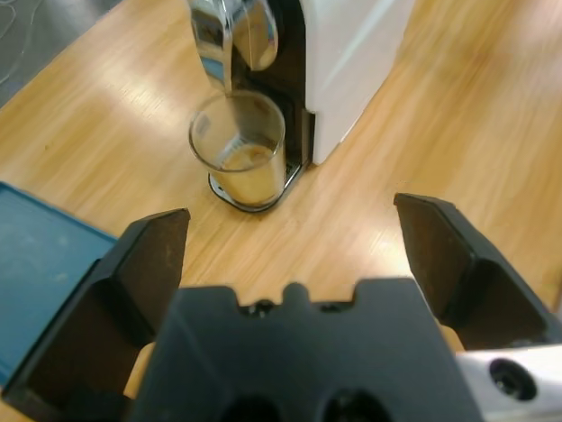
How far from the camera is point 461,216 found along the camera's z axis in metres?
0.08

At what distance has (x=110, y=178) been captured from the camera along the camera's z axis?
1.059ft

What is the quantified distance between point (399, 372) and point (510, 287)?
0.147 feet

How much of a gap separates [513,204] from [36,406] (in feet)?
1.26

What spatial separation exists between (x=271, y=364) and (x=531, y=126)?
429 millimetres

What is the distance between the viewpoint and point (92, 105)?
365mm

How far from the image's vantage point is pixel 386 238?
278 millimetres

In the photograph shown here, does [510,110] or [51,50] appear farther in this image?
[51,50]

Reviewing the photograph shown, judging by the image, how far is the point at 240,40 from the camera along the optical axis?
167mm

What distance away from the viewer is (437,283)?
0.08m

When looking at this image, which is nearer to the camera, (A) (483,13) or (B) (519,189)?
(B) (519,189)

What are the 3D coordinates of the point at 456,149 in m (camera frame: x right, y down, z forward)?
(0.204, -0.072, 0.311)

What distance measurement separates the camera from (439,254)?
84mm

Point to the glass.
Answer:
(239, 149)

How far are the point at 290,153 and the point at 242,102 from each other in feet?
0.24

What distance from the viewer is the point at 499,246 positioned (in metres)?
0.27

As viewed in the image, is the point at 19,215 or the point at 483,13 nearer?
the point at 19,215

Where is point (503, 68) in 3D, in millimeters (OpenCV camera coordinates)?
(295, -189, 351)
